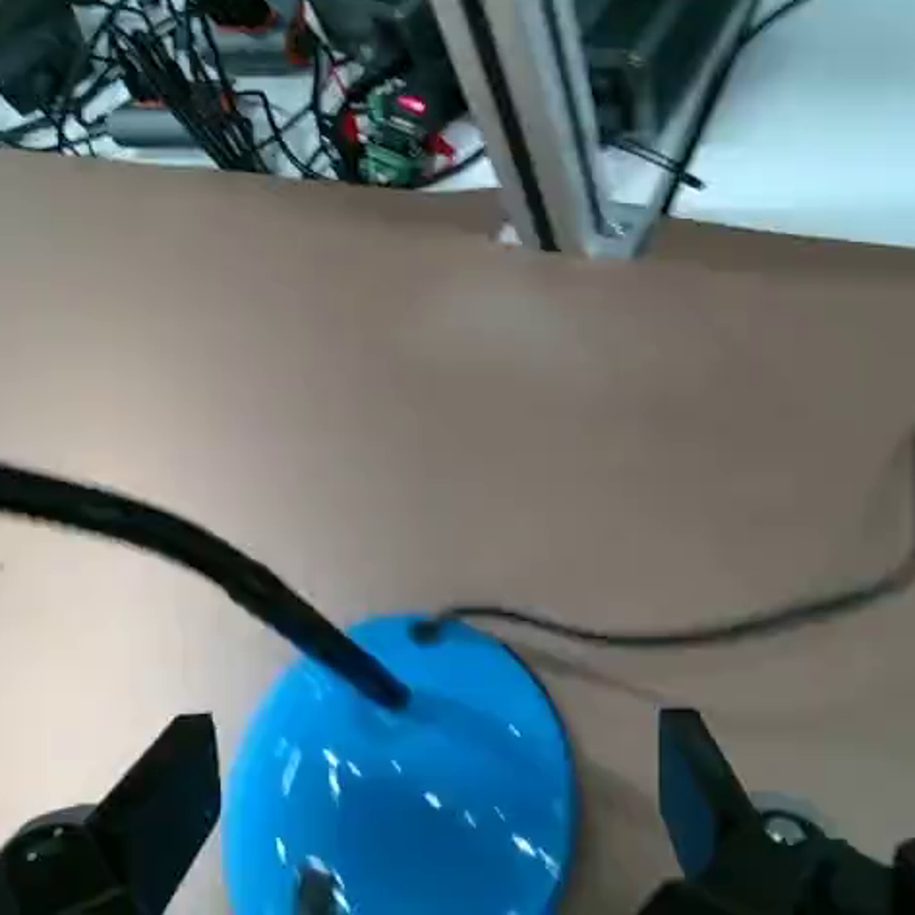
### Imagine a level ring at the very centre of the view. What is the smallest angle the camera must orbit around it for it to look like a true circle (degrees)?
35

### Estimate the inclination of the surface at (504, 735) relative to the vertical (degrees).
78

